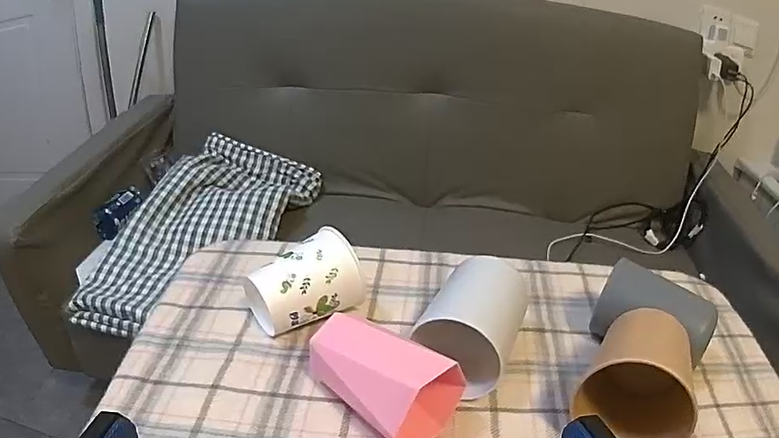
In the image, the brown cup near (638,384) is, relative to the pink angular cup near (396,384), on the right.
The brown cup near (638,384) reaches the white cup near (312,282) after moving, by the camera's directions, 257 mm left, 81 mm up and 43 mm forward.
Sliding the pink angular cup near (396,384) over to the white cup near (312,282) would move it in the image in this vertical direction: up.
